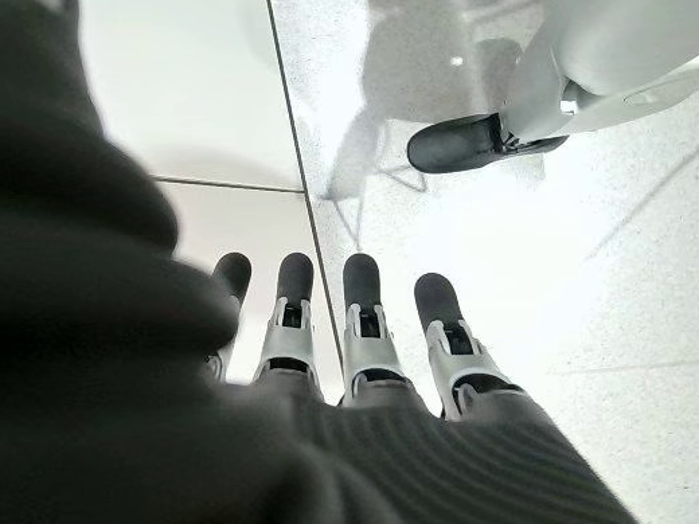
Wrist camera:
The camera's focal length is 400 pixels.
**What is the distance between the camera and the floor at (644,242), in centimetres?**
approx. 51.7 centimetres

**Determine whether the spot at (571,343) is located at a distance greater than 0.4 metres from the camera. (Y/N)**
Y

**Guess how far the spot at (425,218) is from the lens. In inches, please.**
approx. 21.6 inches

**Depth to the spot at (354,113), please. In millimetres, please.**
approx. 545 millimetres

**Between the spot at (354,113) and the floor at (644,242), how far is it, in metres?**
approx. 0.377 metres

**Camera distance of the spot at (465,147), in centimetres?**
approx. 50.1 centimetres

